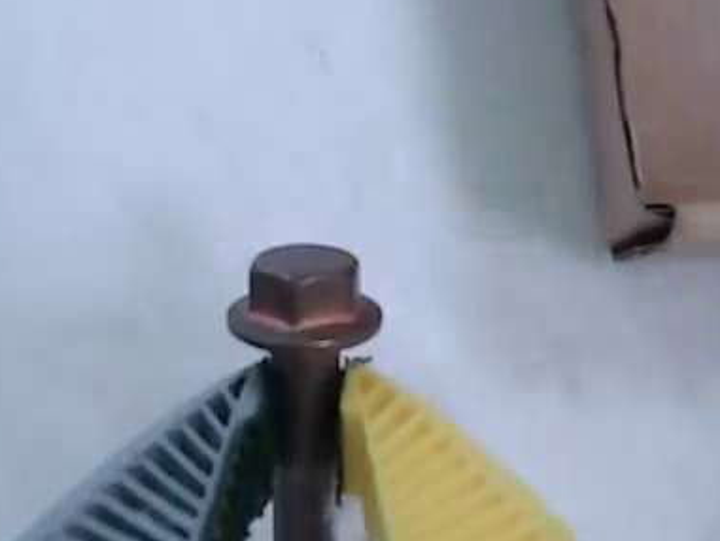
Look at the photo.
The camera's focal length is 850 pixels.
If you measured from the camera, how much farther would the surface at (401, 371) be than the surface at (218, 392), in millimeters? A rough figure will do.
55
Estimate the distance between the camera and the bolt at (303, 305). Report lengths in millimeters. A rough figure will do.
115
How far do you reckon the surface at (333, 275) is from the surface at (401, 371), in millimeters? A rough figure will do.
63
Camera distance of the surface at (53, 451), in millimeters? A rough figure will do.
176
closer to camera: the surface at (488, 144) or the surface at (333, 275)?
surface at (333, 275)
